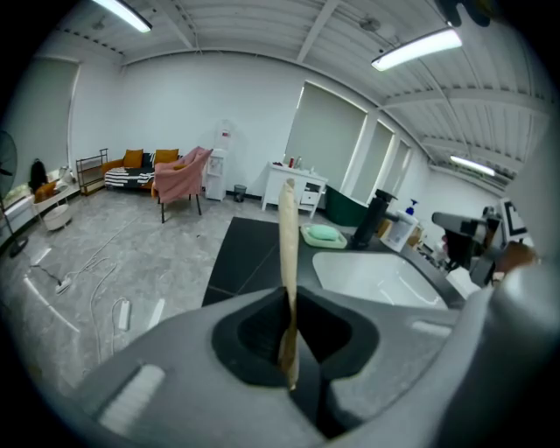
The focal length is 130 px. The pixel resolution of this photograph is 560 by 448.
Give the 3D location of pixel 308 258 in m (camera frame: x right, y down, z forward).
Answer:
(0.047, 0.079, 0.275)

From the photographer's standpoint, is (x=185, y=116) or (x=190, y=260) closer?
(x=190, y=260)

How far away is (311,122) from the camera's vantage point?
6.923 feet

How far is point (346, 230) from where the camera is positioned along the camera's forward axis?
2.376m

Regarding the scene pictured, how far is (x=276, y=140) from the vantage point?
6.924 ft

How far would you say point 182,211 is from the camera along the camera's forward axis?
4.959 feet

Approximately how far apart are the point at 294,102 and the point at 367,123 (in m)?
1.622

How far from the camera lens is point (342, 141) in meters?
2.387

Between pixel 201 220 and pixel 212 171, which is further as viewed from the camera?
pixel 212 171

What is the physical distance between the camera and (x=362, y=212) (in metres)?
2.463

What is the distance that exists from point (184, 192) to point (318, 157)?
2.391 m

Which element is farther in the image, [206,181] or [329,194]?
[329,194]

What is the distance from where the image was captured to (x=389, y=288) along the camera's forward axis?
270 mm

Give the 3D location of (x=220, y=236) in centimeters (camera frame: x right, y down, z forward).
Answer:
(-70.7, 16.1, 132.9)

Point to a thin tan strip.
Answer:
(286, 230)

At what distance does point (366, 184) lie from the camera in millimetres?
2943

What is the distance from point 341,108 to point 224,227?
9.942ft

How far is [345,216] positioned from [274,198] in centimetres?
137.0
